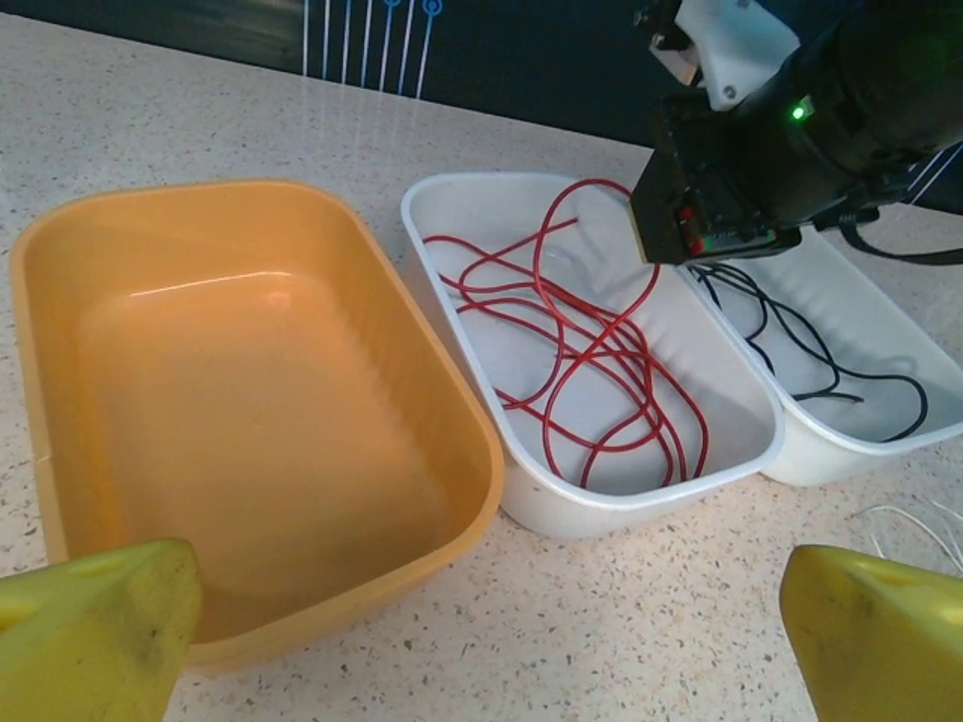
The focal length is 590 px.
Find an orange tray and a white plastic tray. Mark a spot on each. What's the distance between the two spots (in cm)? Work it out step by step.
Orange tray: pixel (246, 394), depth ≈ 30.9 cm
White plastic tray: pixel (834, 436), depth ≈ 30.3 cm
Gap across the image ≈ 31.0 cm
Depth gap = 30.9 - 30.3 = 0.6 cm
Straight-line distance = √(gap across the image² + depth gap²) = √(31.0² + 0.6²) = 31.0 cm
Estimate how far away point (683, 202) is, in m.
0.252
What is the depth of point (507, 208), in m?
0.415
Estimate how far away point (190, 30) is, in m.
0.529
